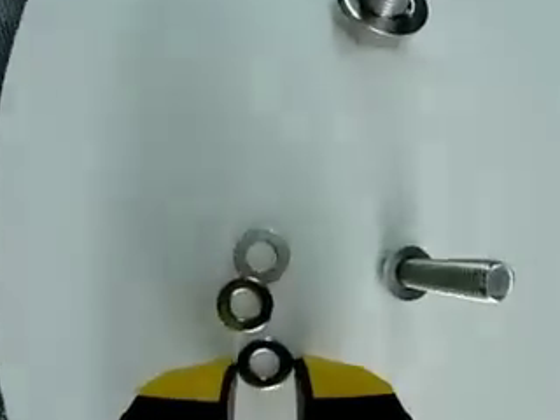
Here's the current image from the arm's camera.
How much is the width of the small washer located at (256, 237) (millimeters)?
About 18 millimeters across.
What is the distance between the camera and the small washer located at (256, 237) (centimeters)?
About 12.8 centimeters.
